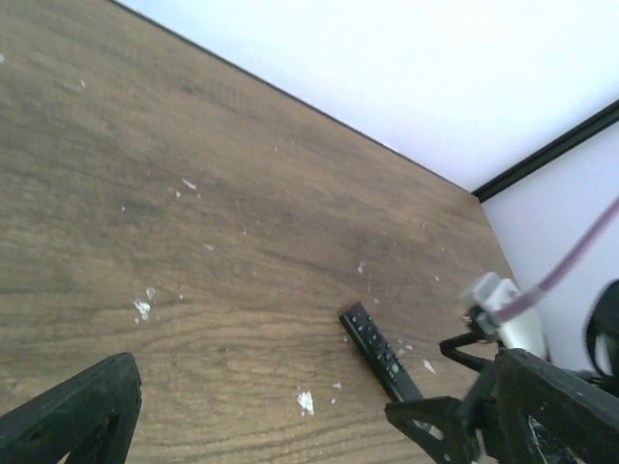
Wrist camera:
Operator: Camera distance of the spot at <452, 411>?
Robot: 26.0 centimeters
Operator: Camera distance of the spot at <422, 240>?
Robot: 63.6 centimeters
Operator: Camera distance of the spot at <450, 299>?
Robot: 59.6 centimeters
Operator: Camera distance of the spot at <555, 245>?
Robot: 81.0 centimeters
Operator: Camera distance of the spot at <118, 22>?
Robot: 43.3 centimeters
Operator: Camera distance of the spot at <515, 422>?
Robot: 8.4 centimeters
Operator: Give me the range from the camera to the spot at <309, 86>.
Robot: 62.5 centimeters
